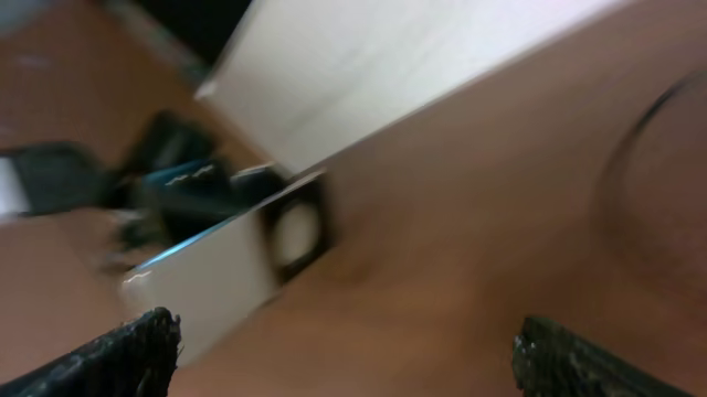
Q1. For this image, determine the depth of the surface at <481, 265>.
A1. 326 millimetres

Q2. depth of the surface at <19, 205>
A2. 290 millimetres

Q3. Is it the surface at <366, 110> or the surface at <558, 194> that's farther from the camera?
A3. the surface at <366, 110>

Q4. Is the surface at <430, 181> more distant from the camera than 1200 millimetres?
A4. no

